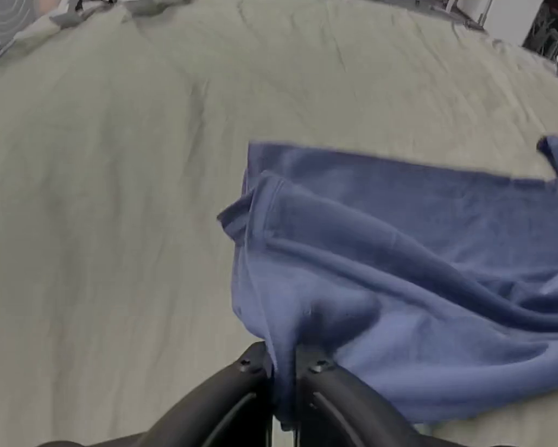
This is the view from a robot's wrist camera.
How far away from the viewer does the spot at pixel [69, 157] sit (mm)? Approximately 281 mm.
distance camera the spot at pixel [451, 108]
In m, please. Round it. Approximately 0.41 m.
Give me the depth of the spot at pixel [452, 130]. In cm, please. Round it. Approximately 37 cm.
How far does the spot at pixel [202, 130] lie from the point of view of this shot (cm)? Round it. Approximately 32 cm.
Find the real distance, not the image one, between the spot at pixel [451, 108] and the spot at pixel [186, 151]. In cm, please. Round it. Approximately 39 cm.
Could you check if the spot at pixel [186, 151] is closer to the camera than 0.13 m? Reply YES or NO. NO.
